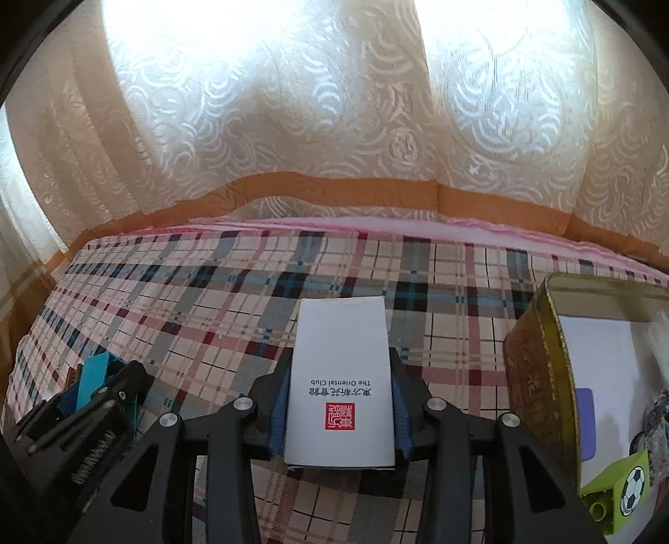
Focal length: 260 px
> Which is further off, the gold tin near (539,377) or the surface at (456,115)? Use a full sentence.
As for the gold tin near (539,377) and the surface at (456,115), the farther away is the surface at (456,115).
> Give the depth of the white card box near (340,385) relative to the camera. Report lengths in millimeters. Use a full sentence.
The white card box near (340,385) appears at a camera distance of 94 millimeters.
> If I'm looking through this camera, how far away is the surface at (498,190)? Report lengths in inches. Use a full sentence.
Seen from the camera, the surface at (498,190) lies at a depth of 6.8 inches.
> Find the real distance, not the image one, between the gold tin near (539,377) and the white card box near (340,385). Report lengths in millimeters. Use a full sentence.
The distance from the gold tin near (539,377) to the white card box near (340,385) is 88 millimeters.
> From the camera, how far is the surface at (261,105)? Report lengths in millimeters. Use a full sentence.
From the lens, the surface at (261,105) is about 182 millimeters away.
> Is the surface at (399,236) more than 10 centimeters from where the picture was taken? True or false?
True.
